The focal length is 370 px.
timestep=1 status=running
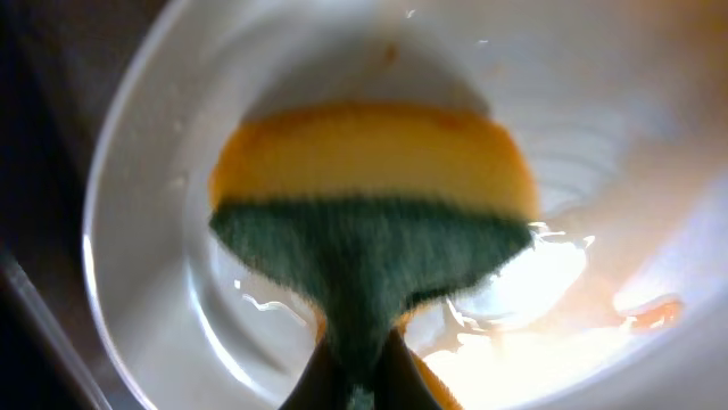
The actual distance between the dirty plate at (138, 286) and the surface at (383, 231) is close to 0.067 m.
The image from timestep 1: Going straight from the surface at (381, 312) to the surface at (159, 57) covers 0.064 m.
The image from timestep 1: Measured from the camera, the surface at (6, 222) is 0.079 m away.
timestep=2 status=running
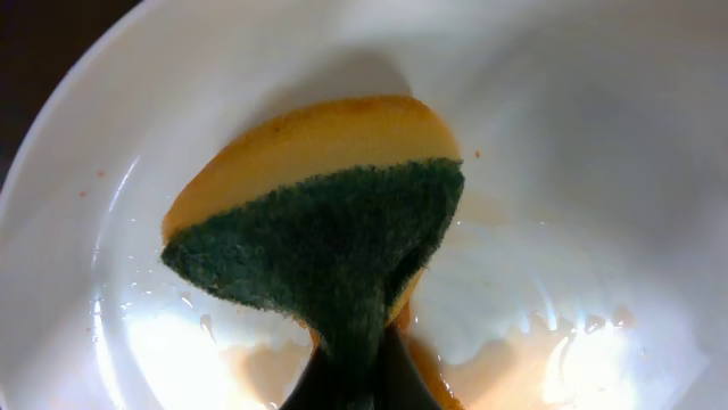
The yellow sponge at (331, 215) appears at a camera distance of 0.068 m.
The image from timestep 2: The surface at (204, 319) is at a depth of 0.086 m.
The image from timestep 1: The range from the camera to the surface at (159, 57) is 0.067 m.
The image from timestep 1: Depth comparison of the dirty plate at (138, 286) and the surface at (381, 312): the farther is the dirty plate at (138, 286).
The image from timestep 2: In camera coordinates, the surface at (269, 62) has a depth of 0.069 m.
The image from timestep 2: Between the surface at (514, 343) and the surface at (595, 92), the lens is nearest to the surface at (595, 92).
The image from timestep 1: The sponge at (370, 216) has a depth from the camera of 0.077 m.
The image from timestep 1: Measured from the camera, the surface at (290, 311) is 0.102 m away.
